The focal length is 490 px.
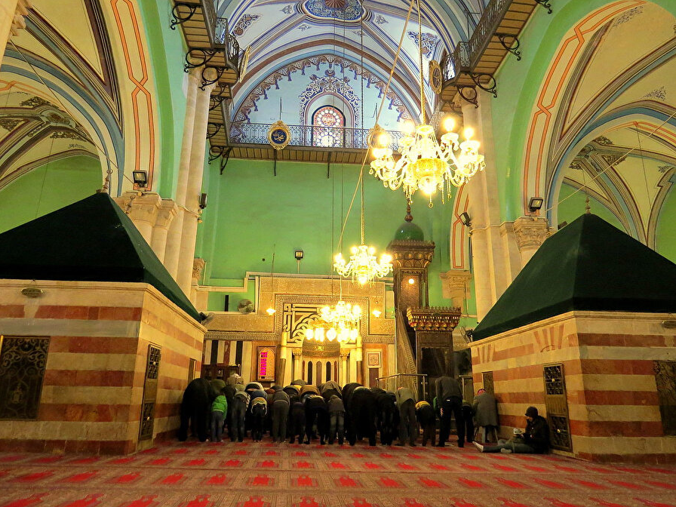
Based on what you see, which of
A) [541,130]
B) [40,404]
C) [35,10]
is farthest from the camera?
[541,130]

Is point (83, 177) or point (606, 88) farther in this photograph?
point (83, 177)

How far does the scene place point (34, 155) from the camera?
13080 millimetres

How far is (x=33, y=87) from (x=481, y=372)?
32.1ft

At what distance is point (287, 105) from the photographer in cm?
1546

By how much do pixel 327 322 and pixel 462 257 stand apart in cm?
468

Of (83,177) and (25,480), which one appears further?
(83,177)

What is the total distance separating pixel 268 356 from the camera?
510 inches

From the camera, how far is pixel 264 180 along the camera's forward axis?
1484 cm

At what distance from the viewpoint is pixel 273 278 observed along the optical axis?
13.7 metres

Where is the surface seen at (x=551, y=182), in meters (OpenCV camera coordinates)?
(4.34, -1.44, 9.99)

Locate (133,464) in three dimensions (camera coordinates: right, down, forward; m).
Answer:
(-1.56, 1.61, 3.73)

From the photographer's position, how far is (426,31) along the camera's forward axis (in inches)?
551

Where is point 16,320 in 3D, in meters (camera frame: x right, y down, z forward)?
(-2.88, 0.60, 4.39)

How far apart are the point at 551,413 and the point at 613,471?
112 cm

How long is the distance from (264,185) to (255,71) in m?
3.53

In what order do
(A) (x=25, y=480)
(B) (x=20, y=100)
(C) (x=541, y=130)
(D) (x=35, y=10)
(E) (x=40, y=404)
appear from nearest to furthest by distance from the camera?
(A) (x=25, y=480) < (E) (x=40, y=404) < (D) (x=35, y=10) < (C) (x=541, y=130) < (B) (x=20, y=100)

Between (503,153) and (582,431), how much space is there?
6490mm

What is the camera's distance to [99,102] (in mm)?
9072

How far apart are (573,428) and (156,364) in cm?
407

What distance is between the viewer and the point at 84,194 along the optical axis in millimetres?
13727

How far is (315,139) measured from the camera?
15182 mm

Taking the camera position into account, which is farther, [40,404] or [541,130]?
[541,130]
